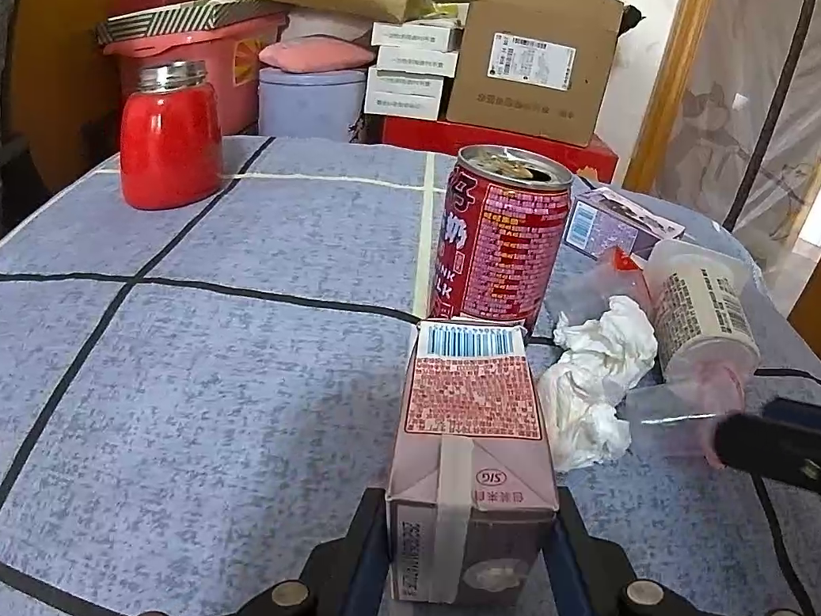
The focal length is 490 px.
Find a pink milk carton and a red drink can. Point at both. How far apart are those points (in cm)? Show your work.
Pink milk carton: at (472, 452), depth: about 10.4 cm
Red drink can: at (503, 236), depth: about 17.8 cm
Difference across the image: about 6.9 cm
Depth difference = 17.8 - 10.4 = 7.4 cm
Total distance = sqrt(difference across the image^2 + depth difference^2) = sqrt(6.9^2 + 7.4^2) = 10.1 cm
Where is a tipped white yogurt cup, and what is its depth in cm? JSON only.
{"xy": [701, 314], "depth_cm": 20.3}
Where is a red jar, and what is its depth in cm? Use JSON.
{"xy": [171, 136], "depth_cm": 25.4}
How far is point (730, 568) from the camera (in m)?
0.155
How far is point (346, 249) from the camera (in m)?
0.267
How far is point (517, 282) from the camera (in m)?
0.192
